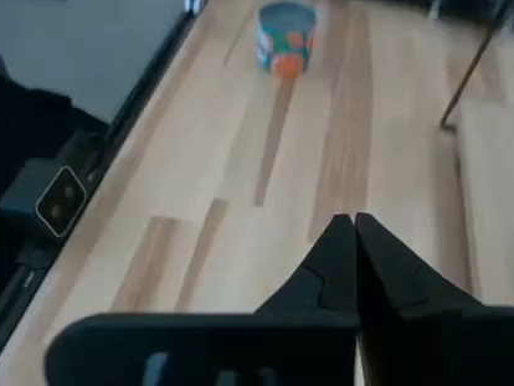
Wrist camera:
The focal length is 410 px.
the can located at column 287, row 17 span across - 2.3 inches
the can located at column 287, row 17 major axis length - 3.2 inches
